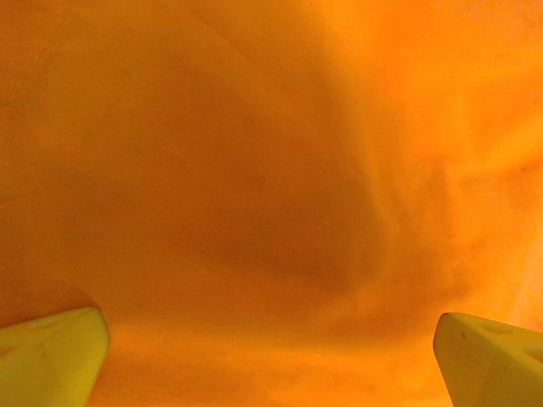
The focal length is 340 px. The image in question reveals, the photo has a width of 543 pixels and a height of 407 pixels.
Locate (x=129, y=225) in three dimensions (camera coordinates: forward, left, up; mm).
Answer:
(90, 37, -5)

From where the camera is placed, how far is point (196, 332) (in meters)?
0.096

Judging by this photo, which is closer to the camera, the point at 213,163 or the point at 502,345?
the point at 502,345

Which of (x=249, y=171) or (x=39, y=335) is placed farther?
(x=249, y=171)

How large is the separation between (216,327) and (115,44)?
0.084m

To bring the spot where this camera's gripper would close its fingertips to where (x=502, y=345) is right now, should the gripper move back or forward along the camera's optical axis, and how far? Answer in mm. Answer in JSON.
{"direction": "back", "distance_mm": 23}

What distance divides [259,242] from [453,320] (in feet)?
0.183

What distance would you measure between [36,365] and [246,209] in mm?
60

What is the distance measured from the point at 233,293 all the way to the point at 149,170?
4.2cm

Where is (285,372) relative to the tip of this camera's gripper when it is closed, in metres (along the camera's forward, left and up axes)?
(0.013, -0.005, -0.019)

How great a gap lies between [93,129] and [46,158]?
0.014 metres

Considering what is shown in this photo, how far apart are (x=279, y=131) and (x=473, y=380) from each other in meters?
0.080

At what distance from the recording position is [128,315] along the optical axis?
90mm

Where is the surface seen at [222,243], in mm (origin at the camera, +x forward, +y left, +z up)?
(96, 12, -11)

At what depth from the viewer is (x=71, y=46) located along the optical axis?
8.7 centimetres

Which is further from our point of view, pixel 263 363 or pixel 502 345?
pixel 263 363

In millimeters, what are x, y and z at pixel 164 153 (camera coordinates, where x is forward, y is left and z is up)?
(93, 28, 15)

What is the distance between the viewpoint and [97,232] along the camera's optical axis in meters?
0.088

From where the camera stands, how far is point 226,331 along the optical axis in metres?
0.098

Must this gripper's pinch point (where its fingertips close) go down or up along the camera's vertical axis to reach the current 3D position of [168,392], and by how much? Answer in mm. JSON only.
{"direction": "down", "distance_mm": 20}

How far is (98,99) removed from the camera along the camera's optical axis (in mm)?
89

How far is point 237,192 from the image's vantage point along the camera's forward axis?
97mm

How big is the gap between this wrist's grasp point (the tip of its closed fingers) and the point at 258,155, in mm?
49

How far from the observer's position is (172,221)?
0.093 meters

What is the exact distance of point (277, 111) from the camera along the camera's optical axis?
0.319 ft
